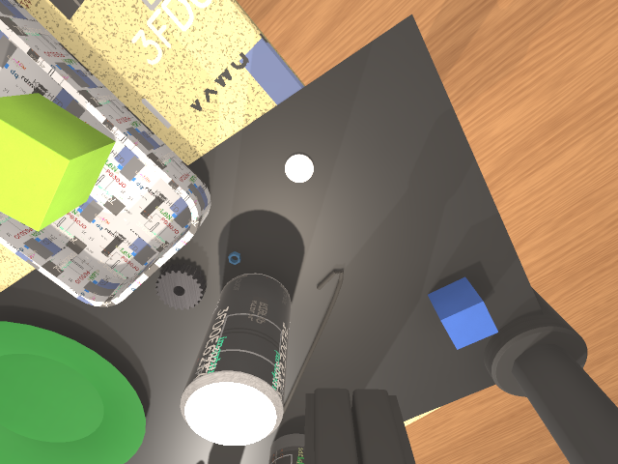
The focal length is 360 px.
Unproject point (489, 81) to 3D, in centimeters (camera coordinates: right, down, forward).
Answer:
(53.6, -44.7, 108.1)

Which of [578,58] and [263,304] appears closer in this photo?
[263,304]

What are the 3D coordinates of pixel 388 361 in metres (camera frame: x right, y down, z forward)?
(0.082, 0.132, 0.372)

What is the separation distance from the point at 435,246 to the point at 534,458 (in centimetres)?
212.2

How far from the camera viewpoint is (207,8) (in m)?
0.243

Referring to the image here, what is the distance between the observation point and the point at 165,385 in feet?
1.267

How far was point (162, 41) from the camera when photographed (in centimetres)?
25.1

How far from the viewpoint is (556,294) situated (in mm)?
1400

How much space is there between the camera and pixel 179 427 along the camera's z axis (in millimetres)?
414

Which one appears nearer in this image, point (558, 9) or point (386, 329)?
point (386, 329)

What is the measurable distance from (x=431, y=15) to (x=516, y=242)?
2.656ft

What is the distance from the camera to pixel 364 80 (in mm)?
261

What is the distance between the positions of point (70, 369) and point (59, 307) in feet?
0.244

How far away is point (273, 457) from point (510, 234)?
1.190 m

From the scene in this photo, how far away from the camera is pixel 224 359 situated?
0.230 meters

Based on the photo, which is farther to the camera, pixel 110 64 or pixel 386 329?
pixel 386 329

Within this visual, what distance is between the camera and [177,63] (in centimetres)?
25.7
